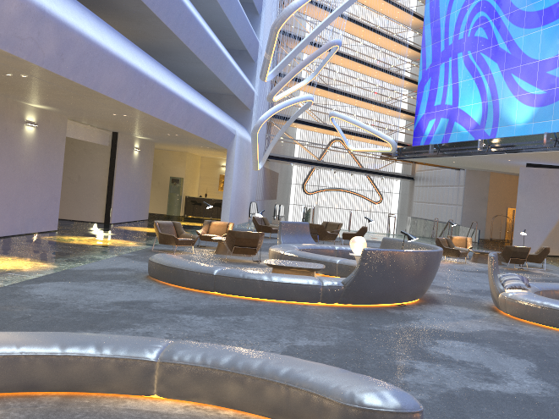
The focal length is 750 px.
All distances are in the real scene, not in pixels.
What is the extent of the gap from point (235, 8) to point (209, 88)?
8.60 metres

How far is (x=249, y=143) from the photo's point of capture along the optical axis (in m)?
38.1

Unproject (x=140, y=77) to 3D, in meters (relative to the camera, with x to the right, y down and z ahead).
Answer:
(-3.18, -3.04, 17.41)

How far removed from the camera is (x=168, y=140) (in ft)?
101

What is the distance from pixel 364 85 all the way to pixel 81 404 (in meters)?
49.8

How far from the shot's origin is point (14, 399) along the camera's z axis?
5896mm

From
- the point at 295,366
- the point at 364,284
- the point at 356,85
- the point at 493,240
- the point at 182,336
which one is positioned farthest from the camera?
the point at 356,85

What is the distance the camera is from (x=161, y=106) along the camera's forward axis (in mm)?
20290

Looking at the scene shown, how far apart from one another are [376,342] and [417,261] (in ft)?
11.8

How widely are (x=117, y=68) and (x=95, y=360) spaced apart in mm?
10726

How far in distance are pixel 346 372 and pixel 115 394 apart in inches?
75.2

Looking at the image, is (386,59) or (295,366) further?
(386,59)

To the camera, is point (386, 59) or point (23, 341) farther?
point (386, 59)

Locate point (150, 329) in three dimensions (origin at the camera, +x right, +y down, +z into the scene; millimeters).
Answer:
(-1525, 1419, 9004)

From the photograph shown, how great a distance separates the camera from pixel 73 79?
14.0m

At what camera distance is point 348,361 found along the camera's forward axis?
8.16m

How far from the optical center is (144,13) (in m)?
22.6

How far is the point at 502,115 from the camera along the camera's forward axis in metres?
32.5

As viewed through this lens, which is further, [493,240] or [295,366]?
[493,240]

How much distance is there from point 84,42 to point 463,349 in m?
8.57

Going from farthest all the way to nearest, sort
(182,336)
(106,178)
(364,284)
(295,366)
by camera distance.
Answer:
(106,178) → (364,284) → (182,336) → (295,366)

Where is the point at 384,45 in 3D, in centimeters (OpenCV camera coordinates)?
(827, -1295, 5852)

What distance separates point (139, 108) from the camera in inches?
735
